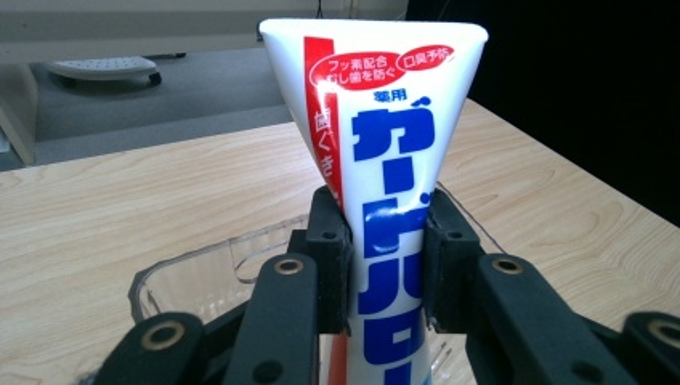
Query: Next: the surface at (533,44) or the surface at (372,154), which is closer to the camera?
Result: The surface at (372,154)
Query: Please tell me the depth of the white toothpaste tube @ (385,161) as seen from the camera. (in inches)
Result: 3.2 inches
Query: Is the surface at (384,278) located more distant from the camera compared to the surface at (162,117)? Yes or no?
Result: No
